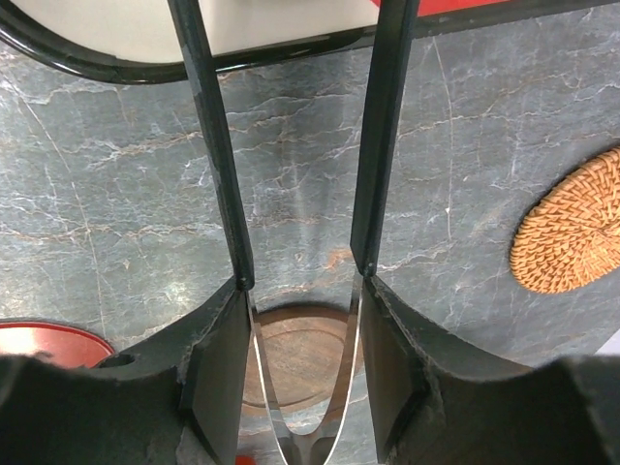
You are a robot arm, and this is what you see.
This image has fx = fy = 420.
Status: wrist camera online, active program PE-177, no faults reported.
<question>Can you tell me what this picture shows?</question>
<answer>A gripper with two long, dark-sided fingers reaches over a grey, marble-patterned surface with a woven mat, a brown round item, part of a red item and a black-rimmed white object around it.</answer>
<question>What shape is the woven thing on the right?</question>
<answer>Round or oval</answer>
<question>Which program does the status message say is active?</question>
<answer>PE-177</answer>
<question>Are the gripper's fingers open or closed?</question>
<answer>The gripper's fingers are open.</answer>
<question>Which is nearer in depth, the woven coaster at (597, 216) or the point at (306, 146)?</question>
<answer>the point at (306, 146)</answer>
